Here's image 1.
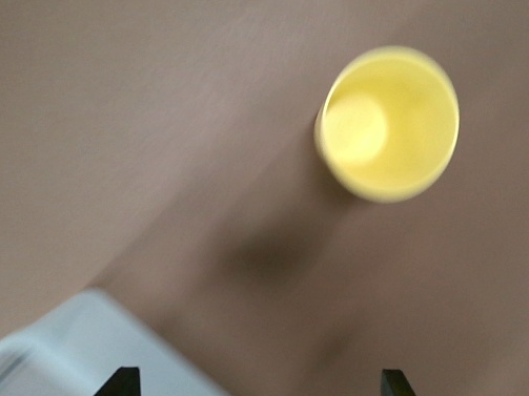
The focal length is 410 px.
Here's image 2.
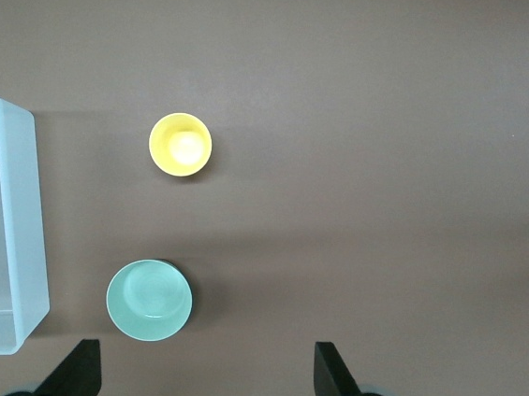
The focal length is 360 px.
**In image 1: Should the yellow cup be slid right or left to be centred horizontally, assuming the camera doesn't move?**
Left.

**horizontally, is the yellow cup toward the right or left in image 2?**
Left.

